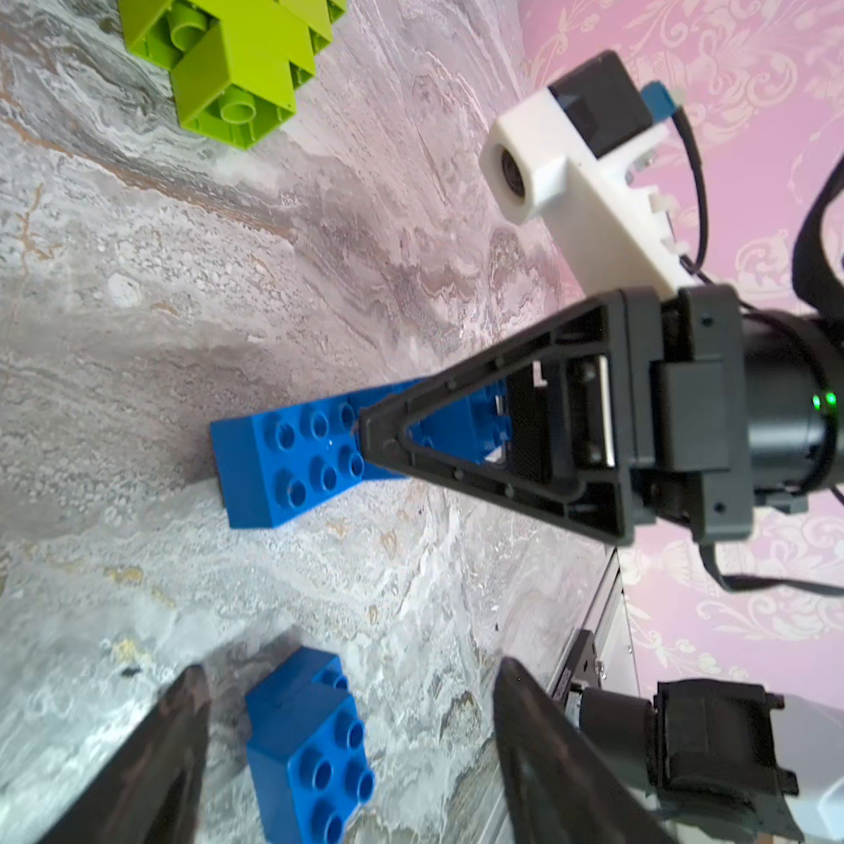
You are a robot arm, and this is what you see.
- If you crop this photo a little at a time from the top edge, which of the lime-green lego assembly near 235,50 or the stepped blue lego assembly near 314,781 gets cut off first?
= the lime-green lego assembly
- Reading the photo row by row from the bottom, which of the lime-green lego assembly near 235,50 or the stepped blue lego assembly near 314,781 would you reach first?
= the stepped blue lego assembly
